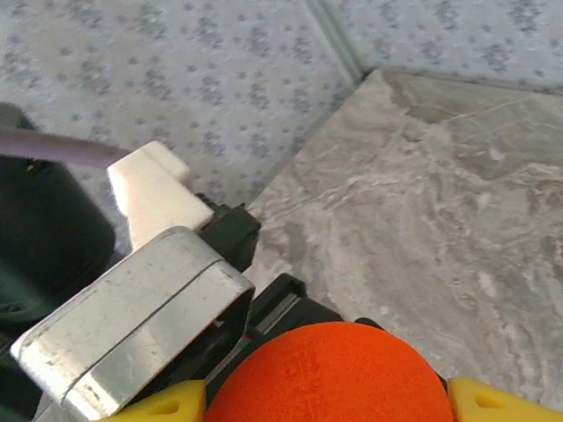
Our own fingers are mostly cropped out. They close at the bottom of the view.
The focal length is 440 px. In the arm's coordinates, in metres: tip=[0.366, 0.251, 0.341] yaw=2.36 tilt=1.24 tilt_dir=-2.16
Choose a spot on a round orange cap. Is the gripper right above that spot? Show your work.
Round orange cap: pixel (330, 415)
Going straight down, the gripper lands at: (326, 407)
Error right in the picture ≈ 0.008 m
Error up in the picture ≈ -0.009 m
Picture right, in the arm's axes = (cos(yaw), sin(yaw)) = (cos(2.36), sin(2.36)) = (-0.710, 0.704)
Picture up, in the arm's axes = (-sin(yaw), cos(yaw)) = (-0.704, -0.710)
Move = error right · picture right + error up · picture up = 0.008 · (-0.710, 0.704) + (-0.009) · (-0.704, -0.710) = (0.001, 0.012) m
Goal = tip + move = (0.366, 0.251) + (0.001, 0.012) = (0.367, 0.263) m
Distance to move = √(0.001² + 0.012²) = 0.012 m
Lined up (within 0.02 m)? 0.012 < 0.02, so yes
